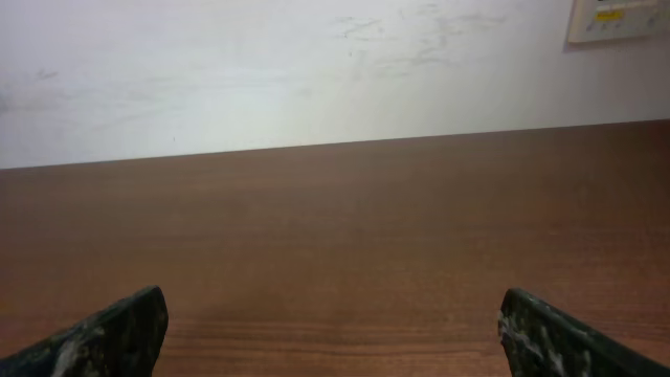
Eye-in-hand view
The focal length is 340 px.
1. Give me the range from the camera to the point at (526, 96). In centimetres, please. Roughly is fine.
58 cm
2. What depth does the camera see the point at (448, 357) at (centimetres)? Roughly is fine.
26 cm
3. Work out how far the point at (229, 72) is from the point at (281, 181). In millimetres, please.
216 mm
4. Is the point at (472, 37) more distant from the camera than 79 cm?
No
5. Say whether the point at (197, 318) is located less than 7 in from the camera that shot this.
No
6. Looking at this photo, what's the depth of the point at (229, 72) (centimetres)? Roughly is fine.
58 cm
